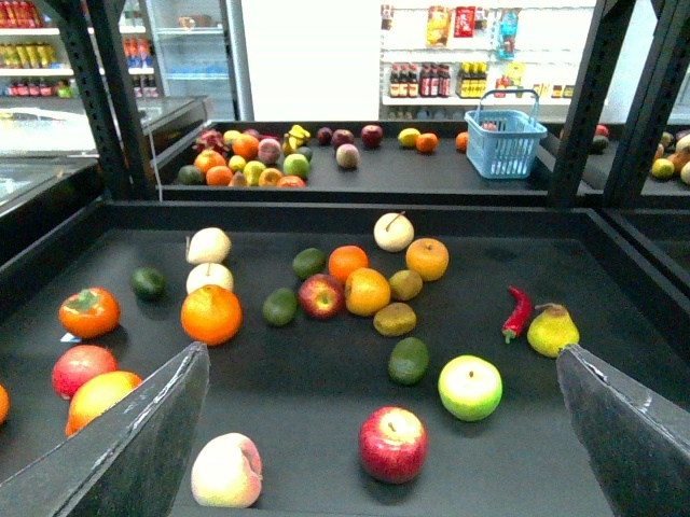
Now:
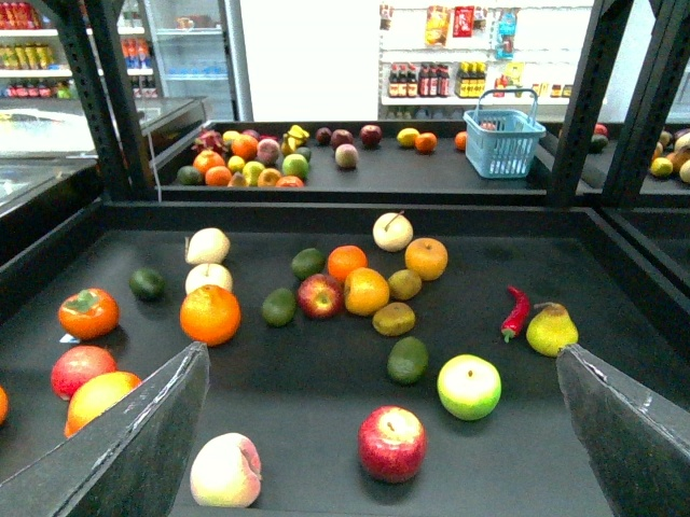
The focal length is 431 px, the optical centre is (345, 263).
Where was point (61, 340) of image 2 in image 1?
[62, 340]
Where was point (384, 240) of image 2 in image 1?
[385, 241]
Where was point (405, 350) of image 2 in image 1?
[406, 351]
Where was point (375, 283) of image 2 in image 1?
[376, 284]
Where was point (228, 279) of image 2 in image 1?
[229, 279]
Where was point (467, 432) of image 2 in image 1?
[468, 432]
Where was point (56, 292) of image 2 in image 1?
[57, 291]
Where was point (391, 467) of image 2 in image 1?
[393, 468]
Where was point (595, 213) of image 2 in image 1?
[596, 214]
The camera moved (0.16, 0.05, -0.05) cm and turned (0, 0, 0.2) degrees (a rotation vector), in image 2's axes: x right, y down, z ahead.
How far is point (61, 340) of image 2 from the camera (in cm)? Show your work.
In image 1: (62, 340)
Lens distortion: small
Corrected for the turn = (62, 340) rotated by (0, 0, -0.2) degrees = (62, 341)
Disparity in x = 62 - 61 = 1 px, too small to triangulate
Estimated depth ≈ 73.2 cm
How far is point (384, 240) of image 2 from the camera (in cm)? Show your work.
In image 1: (385, 241)
Lens distortion: small
Corrected for the turn = (385, 241) rotated by (0, 0, -0.2) degrees = (385, 241)
Disparity in x = 385 - 384 = 1 px, too small to triangulate
Estimated depth ≈ 99.7 cm
